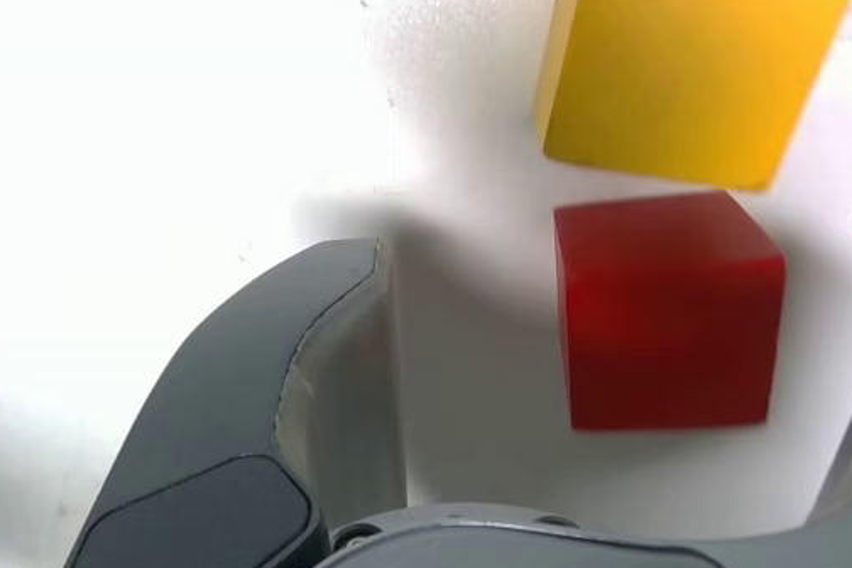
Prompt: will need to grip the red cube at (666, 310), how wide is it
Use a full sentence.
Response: The physical width of the red cube at (666, 310) comes out to 0.040m.

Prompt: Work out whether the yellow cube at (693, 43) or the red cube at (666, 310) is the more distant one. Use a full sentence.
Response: Of the yellow cube at (693, 43) and the red cube at (666, 310), the one sitting further away is the red cube.

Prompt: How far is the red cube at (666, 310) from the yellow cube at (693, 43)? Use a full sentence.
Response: The distance separating the red cube at (666, 310) and the yellow cube at (693, 43) is roughly 0.048m.

